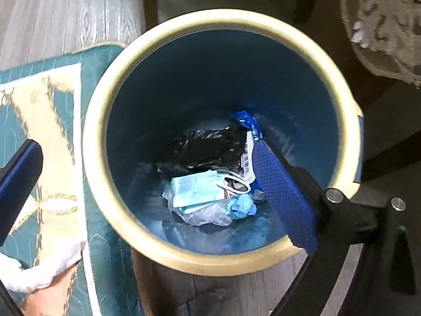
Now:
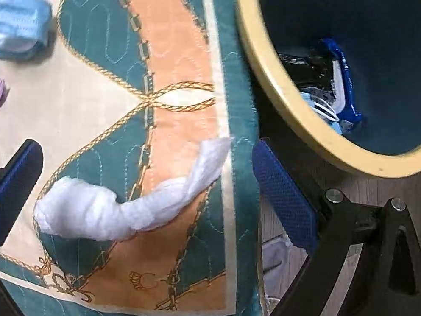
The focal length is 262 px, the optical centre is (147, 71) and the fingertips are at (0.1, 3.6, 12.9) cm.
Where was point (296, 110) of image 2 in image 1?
[120, 228]
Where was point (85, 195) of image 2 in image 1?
[5, 262]
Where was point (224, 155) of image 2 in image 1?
[83, 245]
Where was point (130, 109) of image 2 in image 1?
[29, 210]
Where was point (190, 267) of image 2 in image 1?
[73, 315]
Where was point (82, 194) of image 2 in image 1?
[4, 261]
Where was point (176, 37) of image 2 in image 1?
[55, 159]
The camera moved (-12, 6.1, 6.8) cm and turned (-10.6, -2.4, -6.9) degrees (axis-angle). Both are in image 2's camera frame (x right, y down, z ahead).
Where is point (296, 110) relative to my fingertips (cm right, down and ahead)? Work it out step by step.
Match in image 1: (120, 228)
Lens distortion: too large to triangulate
Depth ≈ 13.8 cm
Right of the camera ≈ 9.0 cm
Down from the camera ≈ 2.3 cm
Offset = (right, down, depth) − fingertips = (9.0, 2.3, 13.8) − (0.1, 3.6, 12.9) = (8.9, -1.3, 0.9) cm
Is that point where the fingertips would close? no
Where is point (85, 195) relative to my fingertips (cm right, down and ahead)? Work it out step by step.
Match in image 1: (5, 262)
Lens distortion: too large to triangulate
Depth ≈ 14.7 cm
Right of the camera ≈ -3.9 cm
Down from the camera ≈ 7.7 cm
Offset = (right, down, depth) − fingertips = (-3.9, 7.7, 14.7) − (0.1, 3.6, 12.9) = (-4.0, 4.1, 1.8) cm
Is that point where the fingertips would close? no
